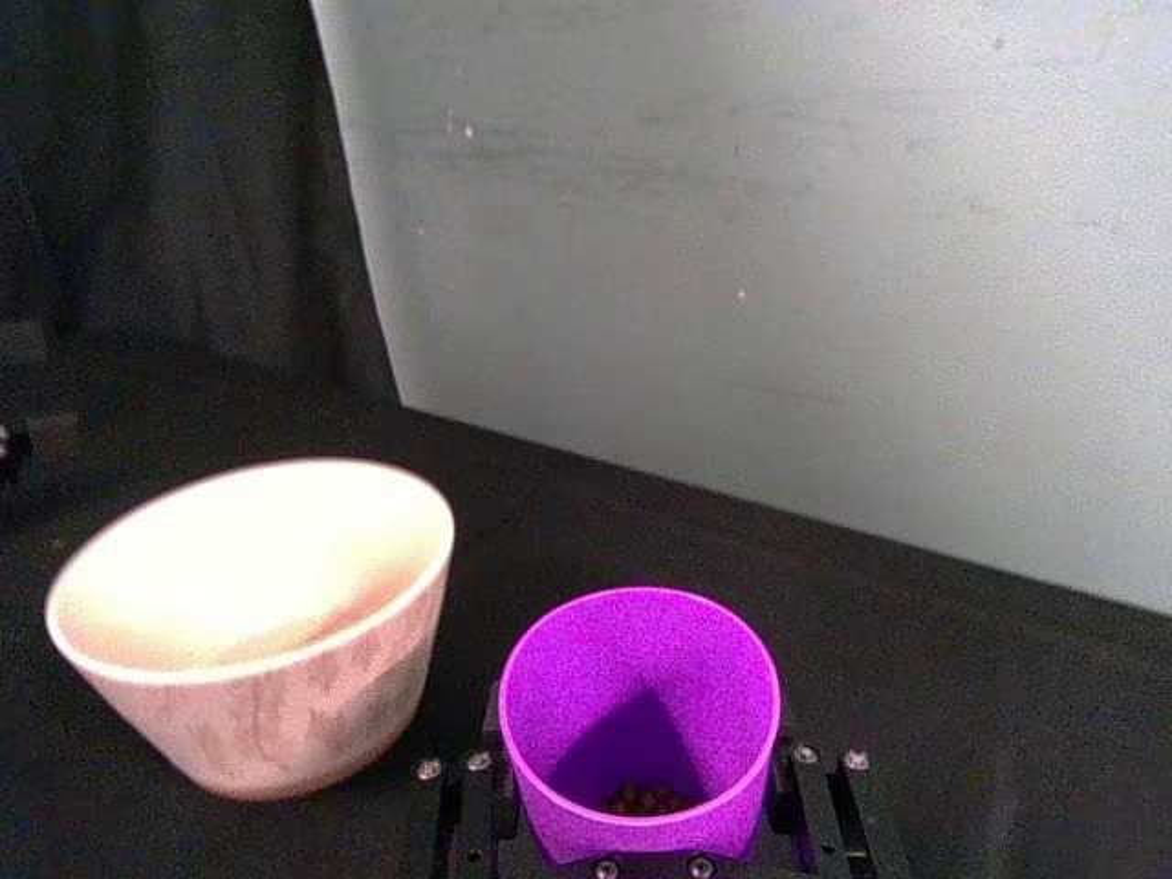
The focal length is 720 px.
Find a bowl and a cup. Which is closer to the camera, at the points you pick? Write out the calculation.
Bowl: pixel (277, 696), depth ≈ 21.3 cm
Cup: pixel (641, 704), depth ≈ 16.3 cm
Compare the depths: 16.3 < 21.3
Answer: cup
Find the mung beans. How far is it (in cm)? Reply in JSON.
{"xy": [641, 799], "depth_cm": 16.5}
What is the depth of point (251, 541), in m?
0.311
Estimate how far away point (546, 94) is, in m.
0.725
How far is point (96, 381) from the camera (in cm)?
63.5
